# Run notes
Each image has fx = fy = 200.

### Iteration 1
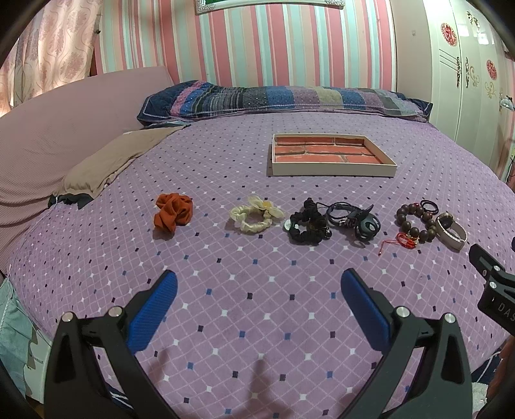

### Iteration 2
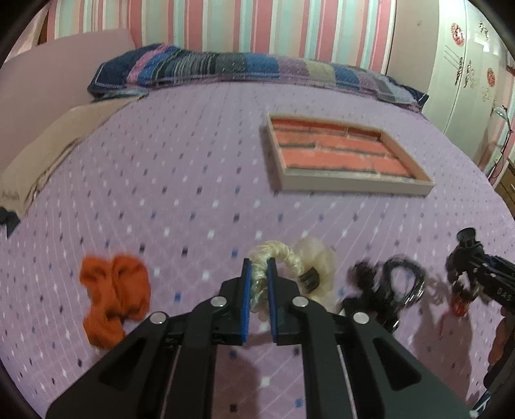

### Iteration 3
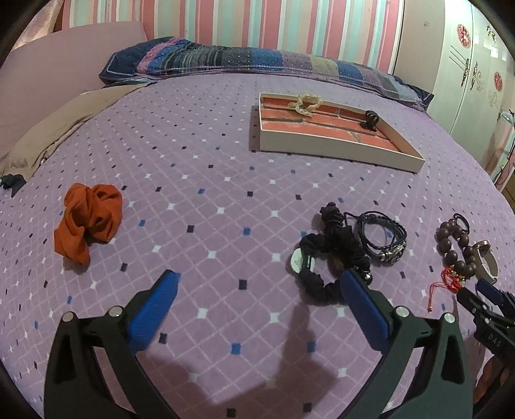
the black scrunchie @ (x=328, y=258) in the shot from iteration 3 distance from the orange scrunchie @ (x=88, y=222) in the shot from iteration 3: 8.8 inches
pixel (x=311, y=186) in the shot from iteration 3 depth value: 9.3 inches

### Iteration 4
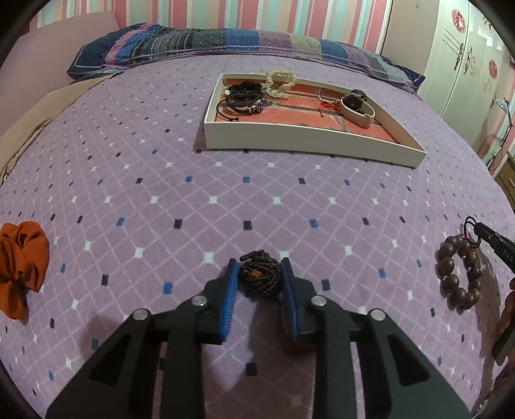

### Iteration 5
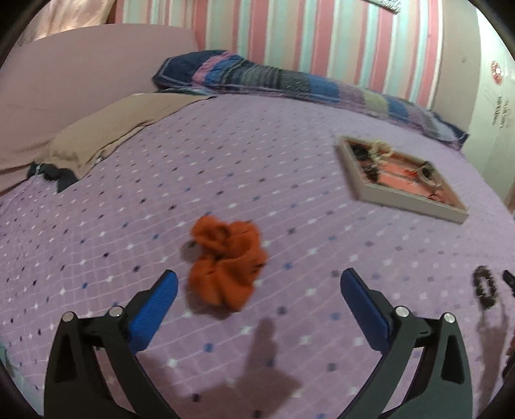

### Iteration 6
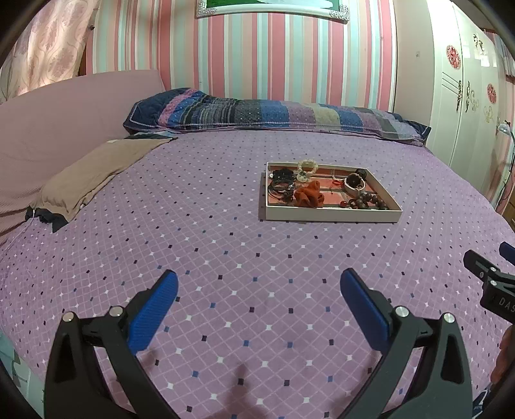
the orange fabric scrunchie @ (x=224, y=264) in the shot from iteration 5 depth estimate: 5.7 inches
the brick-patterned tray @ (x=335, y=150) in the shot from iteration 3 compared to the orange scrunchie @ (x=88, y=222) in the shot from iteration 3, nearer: the orange scrunchie
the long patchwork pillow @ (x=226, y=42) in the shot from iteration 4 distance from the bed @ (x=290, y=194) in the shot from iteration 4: 37.6 inches
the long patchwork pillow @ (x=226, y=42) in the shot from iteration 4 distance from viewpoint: 26.8 inches
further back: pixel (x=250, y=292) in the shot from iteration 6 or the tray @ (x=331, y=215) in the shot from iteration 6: the tray @ (x=331, y=215) in the shot from iteration 6
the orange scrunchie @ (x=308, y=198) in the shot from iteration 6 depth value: 15.2 inches
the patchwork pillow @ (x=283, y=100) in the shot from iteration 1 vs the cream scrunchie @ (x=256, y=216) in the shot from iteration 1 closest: the cream scrunchie
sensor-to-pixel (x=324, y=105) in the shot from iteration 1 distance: 42.6 inches
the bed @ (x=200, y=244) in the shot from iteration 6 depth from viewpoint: 13.6 inches
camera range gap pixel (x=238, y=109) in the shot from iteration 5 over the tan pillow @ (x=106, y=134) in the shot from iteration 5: 10.2 inches
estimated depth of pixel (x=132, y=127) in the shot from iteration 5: 18.8 inches
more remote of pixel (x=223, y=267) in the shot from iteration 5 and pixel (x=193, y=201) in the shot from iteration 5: pixel (x=193, y=201) in the shot from iteration 5
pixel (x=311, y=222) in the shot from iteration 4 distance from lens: 6.2 inches
